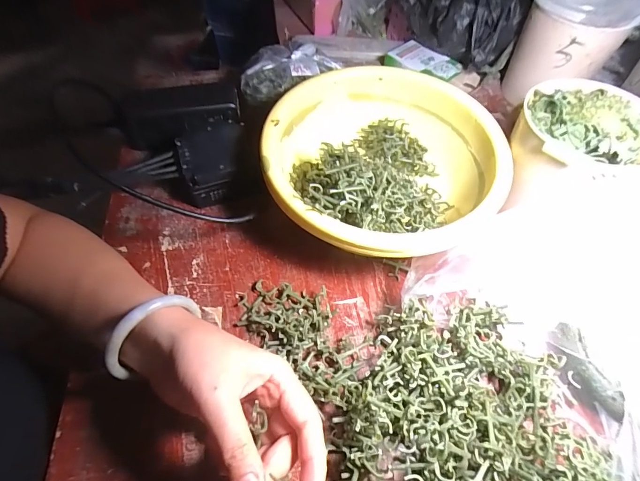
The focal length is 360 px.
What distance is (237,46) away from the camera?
3.798 ft

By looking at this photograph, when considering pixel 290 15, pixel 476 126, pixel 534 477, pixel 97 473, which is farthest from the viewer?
pixel 290 15

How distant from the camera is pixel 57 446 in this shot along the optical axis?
27.6 cm

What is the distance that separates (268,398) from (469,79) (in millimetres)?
503

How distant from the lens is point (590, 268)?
0.991 ft

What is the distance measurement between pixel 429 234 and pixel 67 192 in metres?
0.355

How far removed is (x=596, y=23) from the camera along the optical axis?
38.3 centimetres

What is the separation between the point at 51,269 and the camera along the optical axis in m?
0.290

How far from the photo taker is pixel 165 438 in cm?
27.9

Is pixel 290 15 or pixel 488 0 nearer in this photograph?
pixel 488 0

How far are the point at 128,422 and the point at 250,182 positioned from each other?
245mm

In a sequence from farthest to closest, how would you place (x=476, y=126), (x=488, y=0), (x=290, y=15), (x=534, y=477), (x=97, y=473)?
(x=290, y=15), (x=488, y=0), (x=476, y=126), (x=97, y=473), (x=534, y=477)

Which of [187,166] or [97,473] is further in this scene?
[187,166]

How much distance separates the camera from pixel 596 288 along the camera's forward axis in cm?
29.9

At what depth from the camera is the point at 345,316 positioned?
336 millimetres

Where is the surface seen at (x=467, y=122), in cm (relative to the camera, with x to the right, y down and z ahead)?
(15.5, -12.5, 38.1)

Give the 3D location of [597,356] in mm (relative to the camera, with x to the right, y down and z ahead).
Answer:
(218, 91, 283)

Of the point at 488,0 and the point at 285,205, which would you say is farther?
the point at 488,0

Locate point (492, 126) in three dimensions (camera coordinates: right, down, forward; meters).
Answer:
(0.173, -0.114, 0.361)

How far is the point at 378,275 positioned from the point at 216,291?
160 mm

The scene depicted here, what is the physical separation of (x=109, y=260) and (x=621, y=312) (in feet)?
1.375

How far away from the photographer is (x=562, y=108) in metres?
0.309

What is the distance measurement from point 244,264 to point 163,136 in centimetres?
19.4
